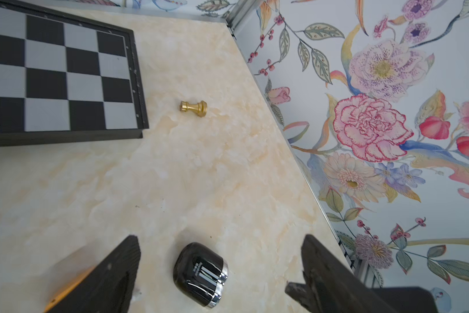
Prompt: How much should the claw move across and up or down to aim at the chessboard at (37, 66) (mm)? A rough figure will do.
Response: 210 left / 55 up

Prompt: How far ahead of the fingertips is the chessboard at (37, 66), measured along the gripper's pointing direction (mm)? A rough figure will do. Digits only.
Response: 169

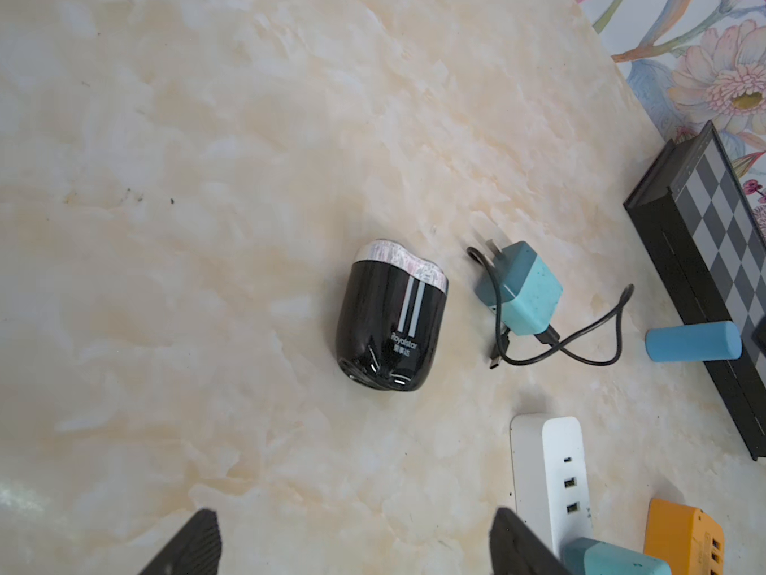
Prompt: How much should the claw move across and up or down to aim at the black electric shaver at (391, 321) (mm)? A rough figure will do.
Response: 17 right / 3 up

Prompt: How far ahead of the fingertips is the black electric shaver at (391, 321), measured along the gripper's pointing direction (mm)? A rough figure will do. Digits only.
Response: 102

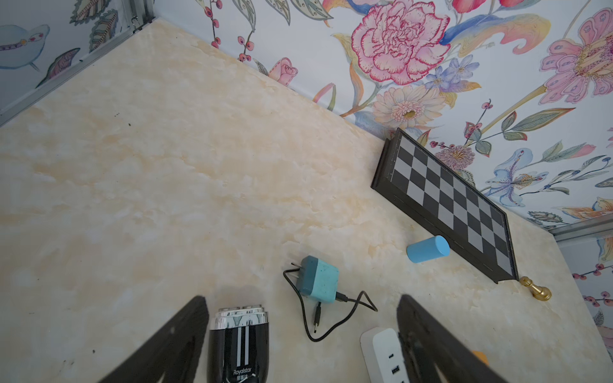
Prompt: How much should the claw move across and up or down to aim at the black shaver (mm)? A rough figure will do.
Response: 60 left / 119 down

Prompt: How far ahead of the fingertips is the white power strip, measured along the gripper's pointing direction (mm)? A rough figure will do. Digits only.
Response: 82

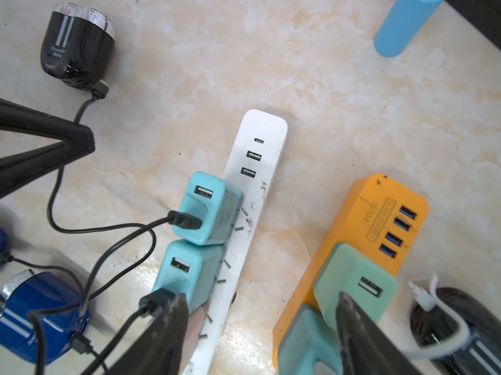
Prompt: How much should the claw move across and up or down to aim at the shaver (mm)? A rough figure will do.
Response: 172 left / 105 up

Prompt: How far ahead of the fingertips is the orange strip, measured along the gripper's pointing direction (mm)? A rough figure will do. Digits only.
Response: 73

